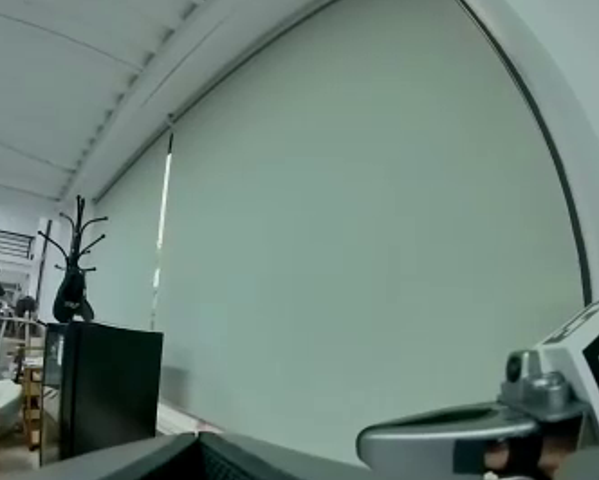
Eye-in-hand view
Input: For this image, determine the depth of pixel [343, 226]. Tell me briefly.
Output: The camera is separated from pixel [343, 226] by 90.0 cm.
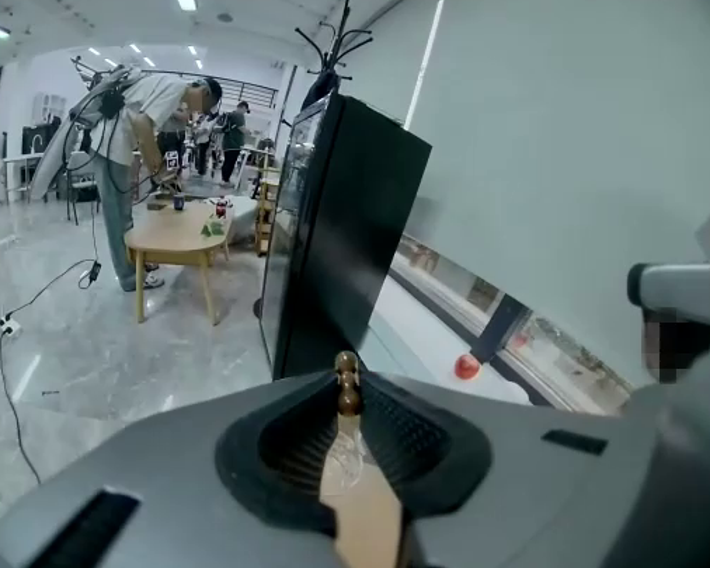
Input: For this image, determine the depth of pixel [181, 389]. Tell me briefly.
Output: The camera is separated from pixel [181, 389] by 67.9 cm.
